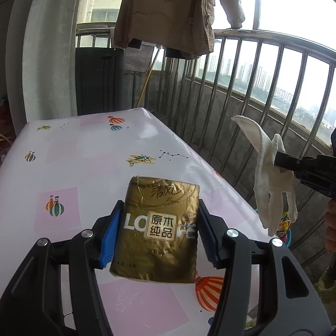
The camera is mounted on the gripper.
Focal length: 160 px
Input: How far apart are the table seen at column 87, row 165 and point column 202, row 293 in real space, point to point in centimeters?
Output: 35.0
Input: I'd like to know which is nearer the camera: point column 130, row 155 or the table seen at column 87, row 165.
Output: table seen at column 87, row 165
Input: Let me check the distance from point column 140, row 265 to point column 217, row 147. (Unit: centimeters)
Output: 118.5
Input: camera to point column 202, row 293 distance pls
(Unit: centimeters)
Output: 16.9
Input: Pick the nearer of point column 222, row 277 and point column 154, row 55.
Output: point column 222, row 277
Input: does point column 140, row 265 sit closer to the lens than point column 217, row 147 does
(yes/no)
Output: Yes.
